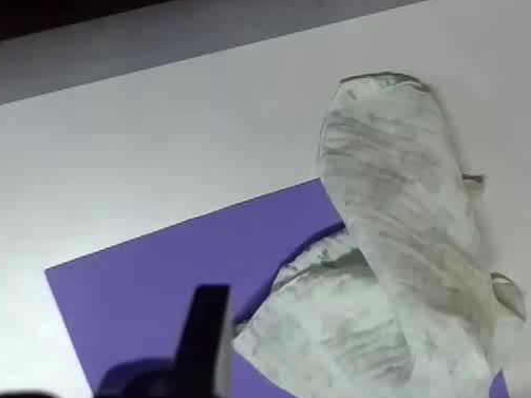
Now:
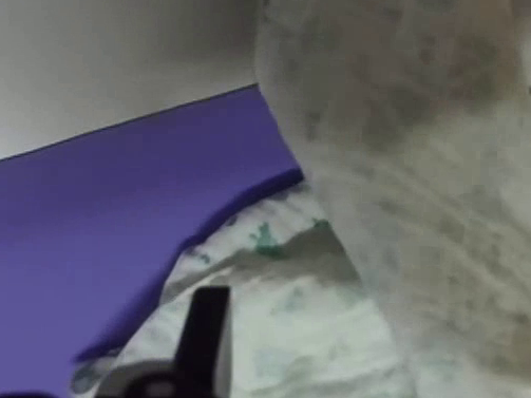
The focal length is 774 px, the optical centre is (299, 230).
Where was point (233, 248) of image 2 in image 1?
[309, 263]
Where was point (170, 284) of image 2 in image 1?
[276, 282]
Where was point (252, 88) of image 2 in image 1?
[317, 179]
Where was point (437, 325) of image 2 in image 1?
[407, 287]
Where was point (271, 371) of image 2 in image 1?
[330, 328]
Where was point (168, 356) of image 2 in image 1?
[275, 321]
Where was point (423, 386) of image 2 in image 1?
[405, 325]
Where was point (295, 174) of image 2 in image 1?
[341, 224]
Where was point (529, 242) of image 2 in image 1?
[461, 254]
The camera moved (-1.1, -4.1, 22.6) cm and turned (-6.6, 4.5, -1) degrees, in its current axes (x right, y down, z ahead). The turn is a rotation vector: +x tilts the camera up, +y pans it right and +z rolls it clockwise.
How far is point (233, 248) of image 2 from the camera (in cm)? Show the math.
Same point in image 1: (309, 263)
Lens distortion: small
Without the rotation = (309, 263) rotated by (6.6, -4.5, 1) degrees = (248, 173)
Disparity in y = 173 − 248 = -75 px
Pixels from centre = 173 − 230 = -57 px
Depth = (focal length × move down − pixels from centre × move ahead) / disparity = (774 × (-4.1) − (-57) × 22.6) / (-75) = (-3173.4 − (-1288.2)) / (-75) = -1885.2 / (-75) = 25.1 cm
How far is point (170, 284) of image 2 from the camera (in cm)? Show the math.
Same point in image 1: (276, 282)
Lens distortion: small
Without the rotation = (276, 282) rotated by (6.6, -4.5, 1) degrees = (215, 192)
Disparity in y = 192 − 284 = -92 px
Pixels from centre = 192 − 230 = -38 px
Depth = (focal length × move down − pixels from centre × move ahead) / disparity = (774 × (-4.1) − (-38) × 22.6) / (-92) = (-3173.4 − (-858.8)) / (-92) = -2314.6 / (-92) = 25.2 cm
